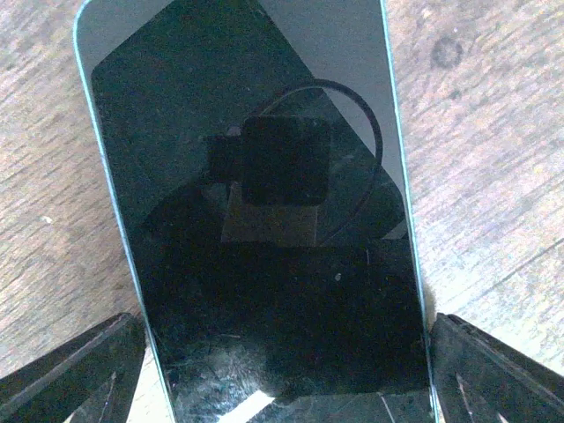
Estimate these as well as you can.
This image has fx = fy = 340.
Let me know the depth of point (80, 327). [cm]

About 10 cm

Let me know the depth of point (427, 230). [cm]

About 9 cm

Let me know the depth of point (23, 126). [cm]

About 9 cm

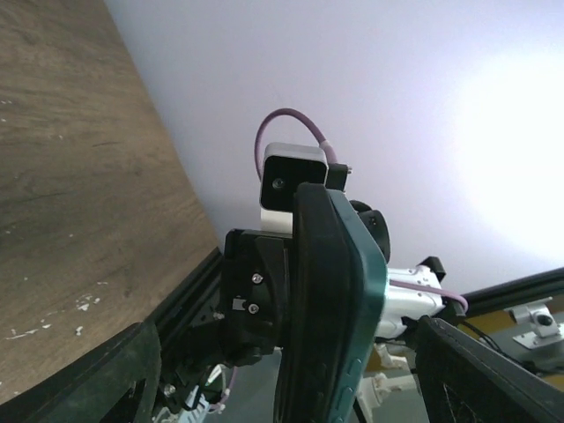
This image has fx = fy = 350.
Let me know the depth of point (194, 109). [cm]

About 75 cm

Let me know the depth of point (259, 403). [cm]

About 68 cm

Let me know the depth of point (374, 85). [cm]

About 69 cm

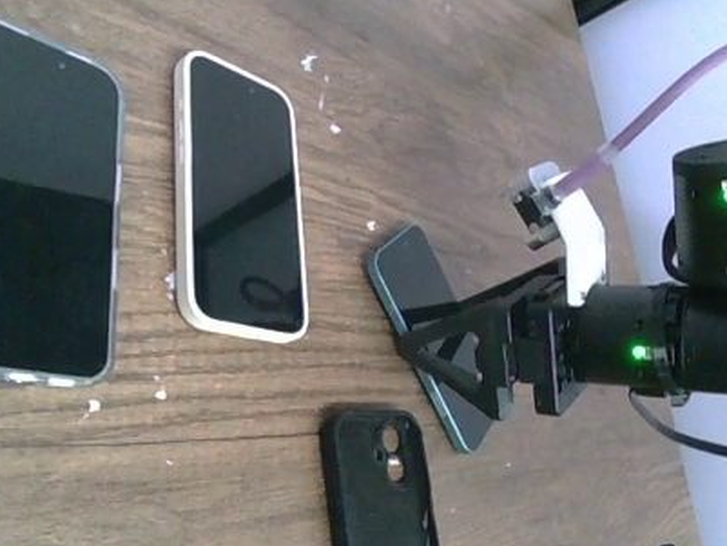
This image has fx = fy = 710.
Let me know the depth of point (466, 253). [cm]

About 55 cm

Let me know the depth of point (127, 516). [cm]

About 28 cm

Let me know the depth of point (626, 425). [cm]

About 67 cm

